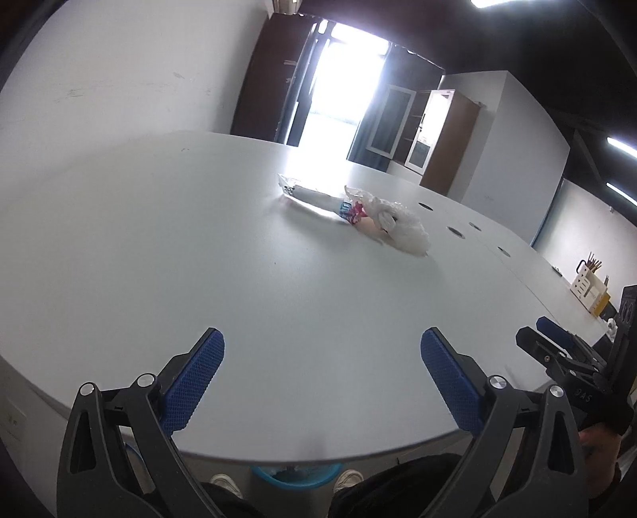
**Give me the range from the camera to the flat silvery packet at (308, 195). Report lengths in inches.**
16.5 inches

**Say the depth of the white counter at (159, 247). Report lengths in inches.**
8.9 inches

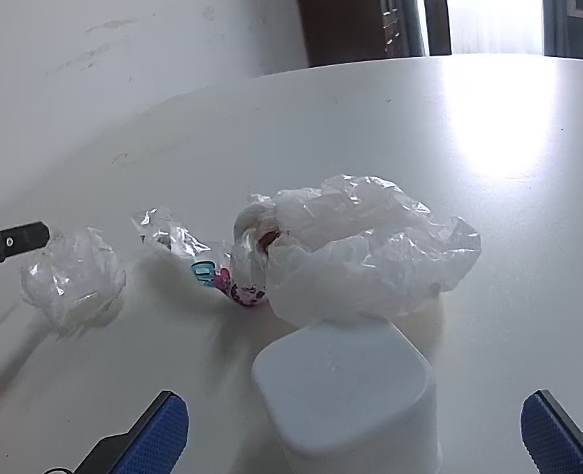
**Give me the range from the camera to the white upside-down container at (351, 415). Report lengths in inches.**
4.8 inches

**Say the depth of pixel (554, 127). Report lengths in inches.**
16.8 inches

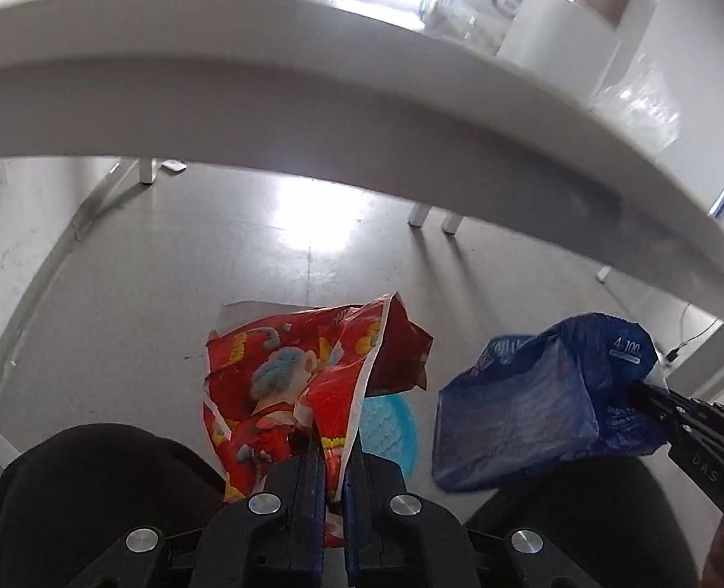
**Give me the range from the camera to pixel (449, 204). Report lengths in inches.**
6.1 inches

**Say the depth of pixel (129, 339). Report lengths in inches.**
31.3 inches

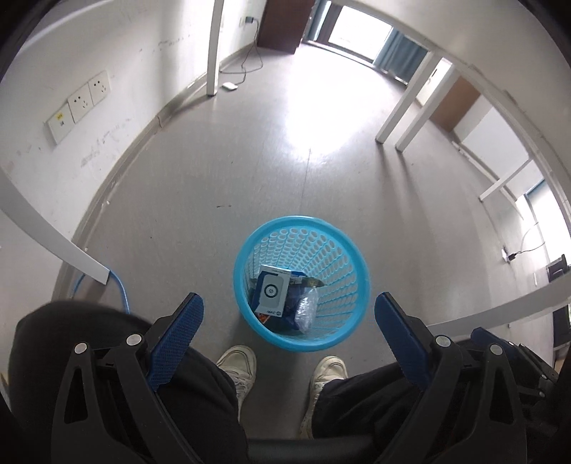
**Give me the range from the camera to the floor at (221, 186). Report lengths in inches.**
30.2 inches

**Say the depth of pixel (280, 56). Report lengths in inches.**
62.2 inches

